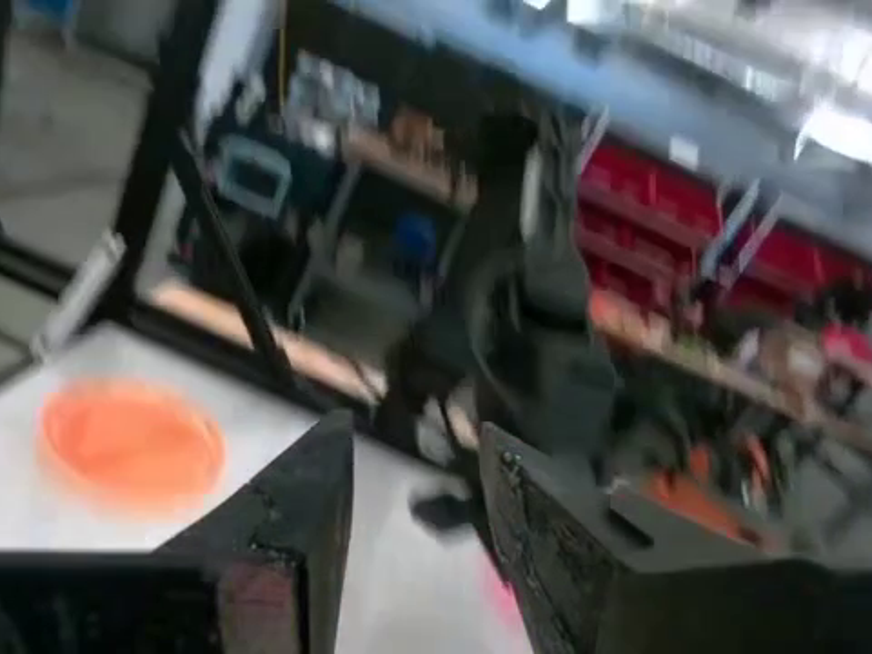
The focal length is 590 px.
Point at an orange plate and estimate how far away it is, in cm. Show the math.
Position in the image: (133, 444)
Endpoints: (42, 427), (222, 463)
Apparent size = √((222 − 42)² + (463 − 427)²) = 184 px
Actual size ≈ 15.1 cm
Depth = focal length × actual size / apparent size = 590 × 15.1 / 184 = 48.4 cm
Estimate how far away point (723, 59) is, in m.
3.722
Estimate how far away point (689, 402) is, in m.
3.101
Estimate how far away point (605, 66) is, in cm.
404.1
